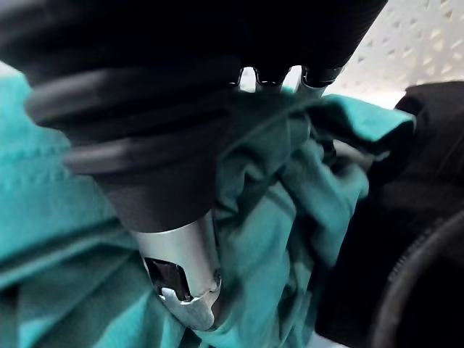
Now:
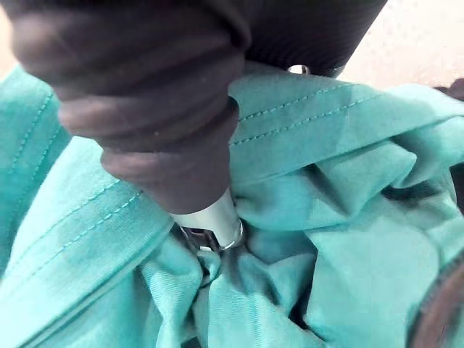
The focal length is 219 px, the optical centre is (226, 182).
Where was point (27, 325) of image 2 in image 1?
out of view
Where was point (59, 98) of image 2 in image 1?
moved
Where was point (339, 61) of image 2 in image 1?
on the gripper
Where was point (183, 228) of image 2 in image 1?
on the gripper
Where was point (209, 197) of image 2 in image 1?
moved
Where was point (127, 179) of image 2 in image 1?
moved
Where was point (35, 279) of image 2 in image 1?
out of view
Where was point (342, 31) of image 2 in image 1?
on the gripper
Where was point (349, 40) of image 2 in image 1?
on the gripper
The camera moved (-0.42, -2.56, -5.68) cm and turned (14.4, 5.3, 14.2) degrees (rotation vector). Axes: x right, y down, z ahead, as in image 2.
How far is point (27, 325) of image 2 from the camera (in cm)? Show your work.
In image 1: out of view, so can't triangulate
Estimated depth ≈ 7.0 cm
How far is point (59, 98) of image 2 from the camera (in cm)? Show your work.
In image 1: it moved, so can't triangulate
Estimated depth ≈ 5.0 cm
